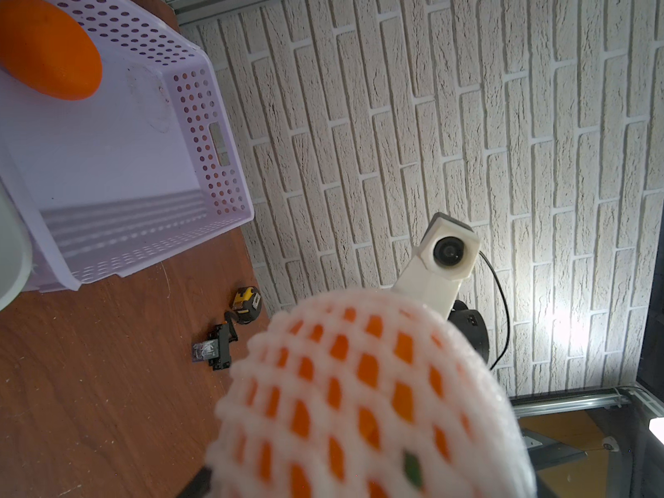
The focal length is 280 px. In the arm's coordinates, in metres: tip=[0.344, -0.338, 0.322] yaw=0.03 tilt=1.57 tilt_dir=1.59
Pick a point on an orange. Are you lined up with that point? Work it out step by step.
Orange: pixel (44, 49)
Spot straight below the gripper: left of the image
Gap right in the image ~ -0.187 m (measured parallel to the ground, though from here the point appears right of the landing spot)
Gap up in the image ~ 0.230 m
Image right, in the arm's axes = (cos(yaw), sin(yaw)) = (cos(0.03), sin(0.03)) = (1.000, 0.030)
Image up, in the arm's axes = (-sin(yaw), cos(yaw)) = (-0.030, 1.000)
Move = gap right * image right + gap up * image up = -0.187 * (1.000, 0.030) + 0.230 * (-0.030, 1.000) = (-0.194, 0.224) m
New position = tip + move = (0.344, -0.338) + (-0.194, 0.224) = (0.150, -0.114) m
Length of the move = sqrt((-0.194)**2 + 0.224**2) = 0.296 m
Lined up (within 0.02 m)? 0.296 >= 0.02, so no
